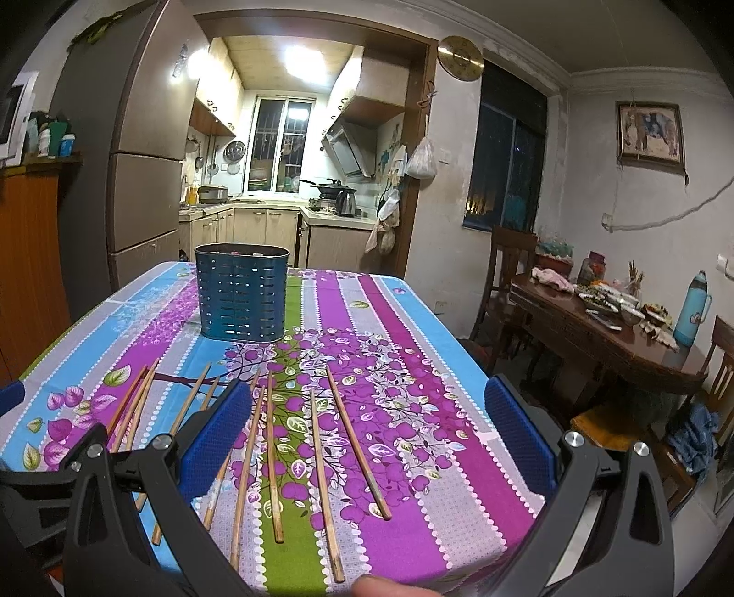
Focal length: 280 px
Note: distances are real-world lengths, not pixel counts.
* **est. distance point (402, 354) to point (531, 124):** 7.6 feet
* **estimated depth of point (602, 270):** 4.7 feet
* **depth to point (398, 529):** 0.6 feet
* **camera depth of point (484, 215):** 5.9 feet
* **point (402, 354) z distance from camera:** 1.5 feet
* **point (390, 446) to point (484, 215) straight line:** 6.2 feet
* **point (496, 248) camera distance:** 6.0 feet
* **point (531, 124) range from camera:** 5.4 feet
